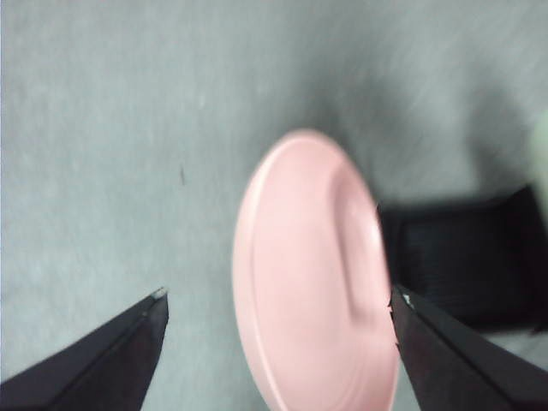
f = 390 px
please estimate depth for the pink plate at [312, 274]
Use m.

0.265 m.

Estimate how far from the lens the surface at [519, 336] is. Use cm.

32.3 cm.

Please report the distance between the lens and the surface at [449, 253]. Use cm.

33.8 cm.

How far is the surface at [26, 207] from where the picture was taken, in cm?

40.7 cm.

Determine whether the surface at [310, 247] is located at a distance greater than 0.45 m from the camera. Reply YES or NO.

NO.

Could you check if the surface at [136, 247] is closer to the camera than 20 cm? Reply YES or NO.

NO.

